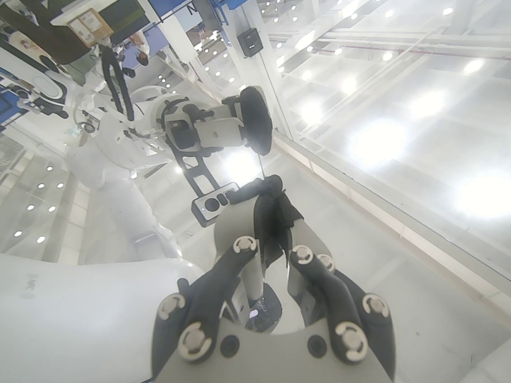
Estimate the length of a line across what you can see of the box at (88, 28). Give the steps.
Physical size ≈ 23.2 cm
Endpoints: (79, 37), (102, 18)
Size in the image = √((102 - 79)² + (37 - 18)²) = 30 px
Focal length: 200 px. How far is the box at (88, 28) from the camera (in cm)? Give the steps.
Depth = focal length · physical size / size in the image = 200 · 23.2 / 30 = 154.7 cm
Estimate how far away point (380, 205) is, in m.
4.010
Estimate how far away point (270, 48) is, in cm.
507.5
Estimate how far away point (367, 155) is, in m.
4.639
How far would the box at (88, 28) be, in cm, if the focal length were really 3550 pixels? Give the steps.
Depth = focal length · physical size / size in the image = 3550 · 23.2 / 30 = 2745.3 cm
